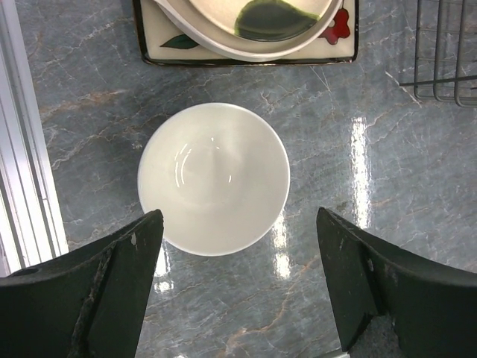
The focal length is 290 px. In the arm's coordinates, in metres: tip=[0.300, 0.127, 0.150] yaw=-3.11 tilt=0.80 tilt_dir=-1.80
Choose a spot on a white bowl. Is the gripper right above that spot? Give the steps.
White bowl: at (214, 167)
Spot straight below the gripper: (207, 185)
Error right in the image: about 0.008 m
Error up in the image: about 0.017 m
Image right, in the arm's axes = (cos(yaw), sin(yaw)) = (cos(-3.11), sin(-3.11)) = (-1.000, -0.032)
Image up, in the arm's axes = (-sin(yaw), cos(yaw)) = (0.032, -1.000)
Move = error right * image right + error up * image up = 0.008 * (-1.000, -0.032) + 0.017 * (0.032, -1.000) = (-0.007, -0.017) m
Target = tip + move = (0.300, 0.127) + (-0.007, -0.017) = (0.293, 0.110) m
Distance to move = sqrt((-0.007)^2 + (-0.017)^2) = 0.018 m
Lined up (within 0.02 m)? 0.018 < 0.02, so yes
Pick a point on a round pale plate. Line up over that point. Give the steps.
Round pale plate: at (257, 20)
Spot straight below the gripper: (207, 185)
Error right in the image: about 0.043 m
Error up in the image: about 0.141 m
Image right, in the arm's axes = (cos(yaw), sin(yaw)) = (cos(-3.11), sin(-3.11)) = (-1.000, -0.032)
Image up, in the arm's axes = (-sin(yaw), cos(yaw)) = (0.032, -1.000)
Move = error right * image right + error up * image up = 0.043 * (-1.000, -0.032) + 0.141 * (0.032, -1.000) = (-0.038, -0.142) m
Target = tip + move = (0.300, 0.127) + (-0.038, -0.142) = (0.262, -0.015) m
Distance to move = sqrt((-0.038)^2 + (-0.142)^2) = 0.147 m
Lined up already (within 0.02 m)? 0.147 >= 0.02, so no
